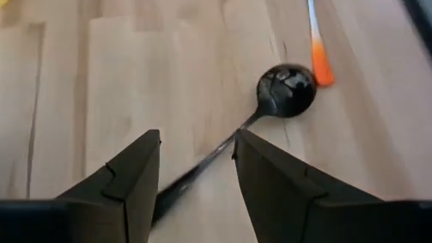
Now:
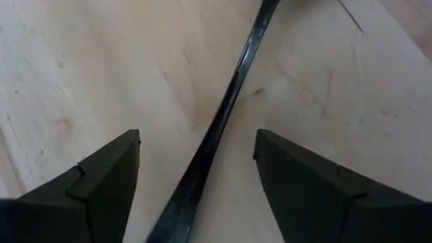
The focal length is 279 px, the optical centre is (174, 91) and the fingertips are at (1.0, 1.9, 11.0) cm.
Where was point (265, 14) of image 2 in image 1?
[252, 120]
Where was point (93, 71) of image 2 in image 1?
[154, 102]
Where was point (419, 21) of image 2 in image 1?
[313, 154]
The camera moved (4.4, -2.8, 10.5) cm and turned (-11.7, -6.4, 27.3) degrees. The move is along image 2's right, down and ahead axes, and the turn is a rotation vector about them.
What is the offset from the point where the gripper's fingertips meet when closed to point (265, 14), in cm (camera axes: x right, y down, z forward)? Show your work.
In image 1: (252, 120)
Lens distortion: small
Without the rotation = (252, 120) rotated by (11.7, 6.4, -27.3) degrees = (278, 16)
Shift in x = 278 − 265 = 13 px
Pixels from centre = 278 − 174 = 104 px
Depth = (focal length × move right − pixels from centre × move ahead) ÷ shift = (279 × 4.4 − 104 × 10.5) ÷ 13 = (1227.6 − 1092) ÷ 13 = 135.6 ÷ 13 = 10.4 cm
Right of the camera = (x − centre x) × depth ÷ focal length = (265 − 174) × 10.4 ÷ 279 = 3.4 cm
Down from the camera = (y − centre y) × depth ÷ focal length = (14 − 91) × 10.4 ÷ 279 = -2.9 cm
From the fingertips = (right, down, depth) − fingertips = (3.4, -2.9, 10.4) − (1.0, 1.9, 11.0) = (2.4, -4.8, -0.6) cm
Would the fingertips close on that exact spot? no
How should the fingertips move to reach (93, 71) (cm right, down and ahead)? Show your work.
In image 1: (154, 102)
Lens distortion: small
Without the rotation = (154, 102) rotated by (11.7, 6.4, -27.3) degrees = (178, 47)
Shift in x = 178 − 93 = 85 px
Pixels from centre = 178 − 174 = 4 px
Depth = (focal length × move right − pixels from centre × move ahead) ÷ shift = (279 × 4.4 − 4 × 10.5) ÷ 85 = (1227.6 − 42) ÷ 85 = 1185.6 ÷ 85 = 13.9 cm
Right of the camera = (x − centre x) × depth ÷ focal length = (93 − 174) × 13.9 ÷ 279 = -4.0 cm
Down from the camera = (y − centre y) × depth ÷ focal length = (71 − 91) × 13.9 ÷ 279 = -1.0 cm
From the fingertips = (right, down, depth) − fingertips = (-4.0, -1.0, 13.9) − (1.0, 1.9, 11.0) = (-5.0, -2.9, 2.9) cm
Would the fingertips close on that exact spot? no
